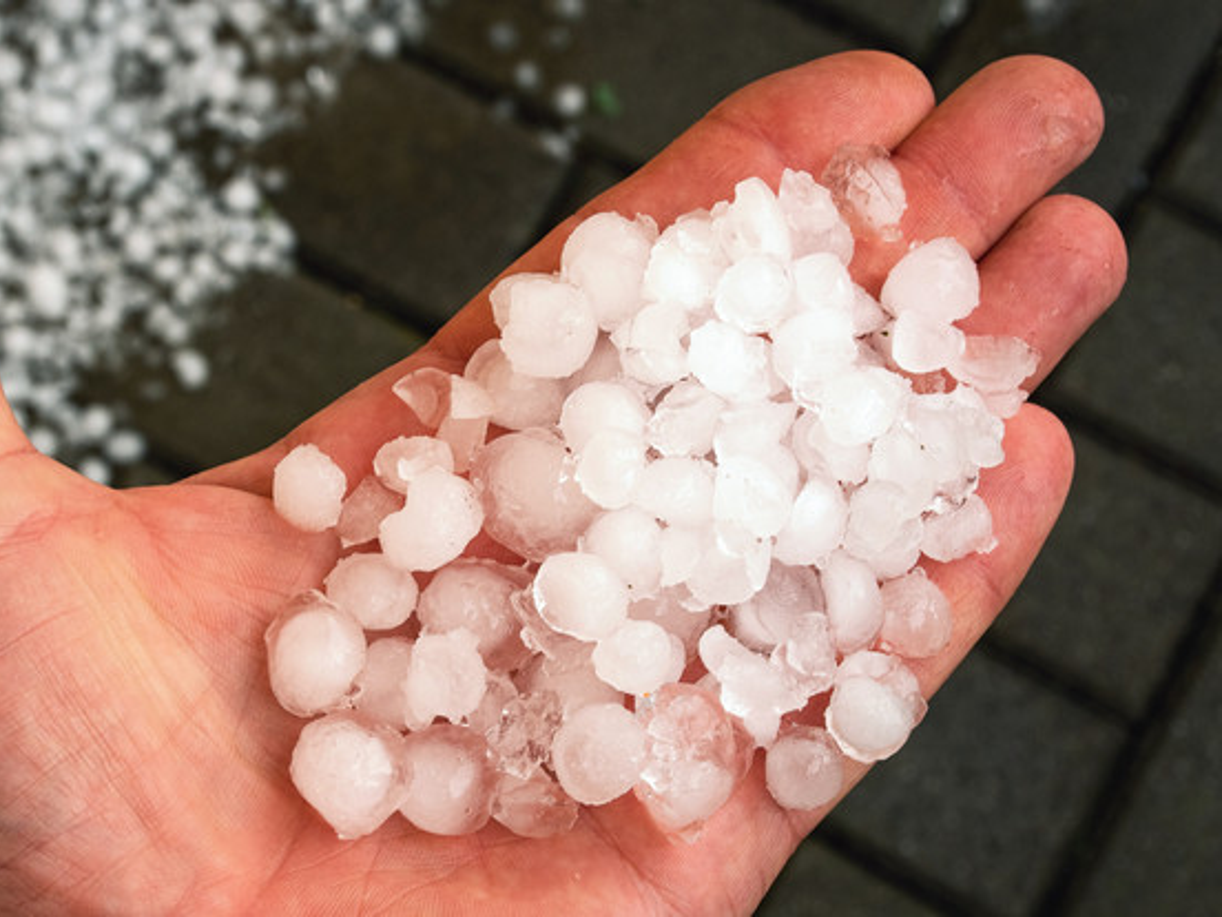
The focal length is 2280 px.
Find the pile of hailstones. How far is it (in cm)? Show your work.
Location: (651, 528)
Endpoints: (293, 774), (977, 295)
Size in the image = √((977 - 293)² + (774 - 295)²) = 835 px
Actual size ≈ 10.8 cm
Distance = focal length × actual size / size in the image = 2280 × 10.8 / 835 = 29.5 cm
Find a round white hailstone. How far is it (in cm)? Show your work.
Location: (687, 756)
Endpoints: (687, 685), (687, 829)
Size in the image = 829 - 685 = 144 px
Actual size ≈ 1.8 cm
Distance = focal length × actual size / size in the image = 2280 × 1.8 / 144 = 28.5 cm
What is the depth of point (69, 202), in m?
0.397
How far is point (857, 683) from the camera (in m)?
0.291
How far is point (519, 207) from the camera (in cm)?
40.0
